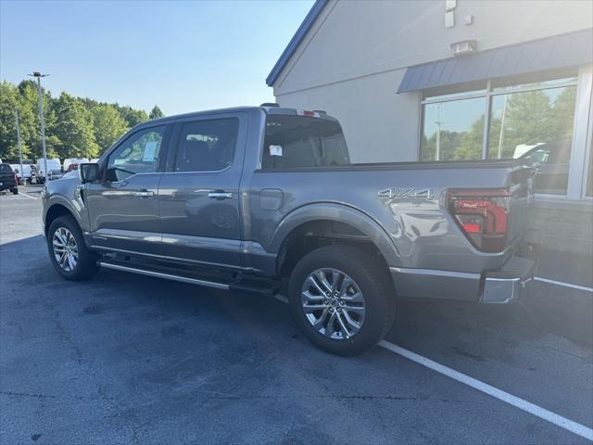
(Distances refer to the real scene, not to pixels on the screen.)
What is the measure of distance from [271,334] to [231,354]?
52 cm

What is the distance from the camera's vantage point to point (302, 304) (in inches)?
140

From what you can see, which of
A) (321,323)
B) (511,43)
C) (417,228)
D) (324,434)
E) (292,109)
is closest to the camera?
(324,434)

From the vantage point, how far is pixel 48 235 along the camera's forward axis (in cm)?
570

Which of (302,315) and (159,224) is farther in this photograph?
(159,224)

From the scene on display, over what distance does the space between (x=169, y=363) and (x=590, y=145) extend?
7.02 meters

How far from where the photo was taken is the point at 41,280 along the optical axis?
5.64 meters

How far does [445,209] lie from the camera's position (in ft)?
9.23

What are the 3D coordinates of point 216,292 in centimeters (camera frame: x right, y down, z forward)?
(-98, 85, 508)

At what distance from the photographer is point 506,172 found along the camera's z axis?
2.68 meters

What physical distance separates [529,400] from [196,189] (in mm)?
3193

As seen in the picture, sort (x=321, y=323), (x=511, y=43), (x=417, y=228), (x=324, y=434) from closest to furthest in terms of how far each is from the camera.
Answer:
(x=324, y=434), (x=417, y=228), (x=321, y=323), (x=511, y=43)

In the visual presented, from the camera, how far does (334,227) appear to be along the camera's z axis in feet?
11.5

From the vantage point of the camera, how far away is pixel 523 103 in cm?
747

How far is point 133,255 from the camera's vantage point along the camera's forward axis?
15.9 feet

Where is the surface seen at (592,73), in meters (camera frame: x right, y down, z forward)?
(4.57, -2.30, 6.43)

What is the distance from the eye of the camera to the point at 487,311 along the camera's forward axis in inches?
174

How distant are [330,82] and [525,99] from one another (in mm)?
4662

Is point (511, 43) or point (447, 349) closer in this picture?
point (447, 349)

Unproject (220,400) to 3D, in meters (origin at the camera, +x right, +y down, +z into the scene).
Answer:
(-0.51, 1.20, 2.81)

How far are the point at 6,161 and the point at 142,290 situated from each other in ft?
168

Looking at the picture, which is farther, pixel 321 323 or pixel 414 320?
pixel 414 320

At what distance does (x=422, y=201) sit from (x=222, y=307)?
2.61m
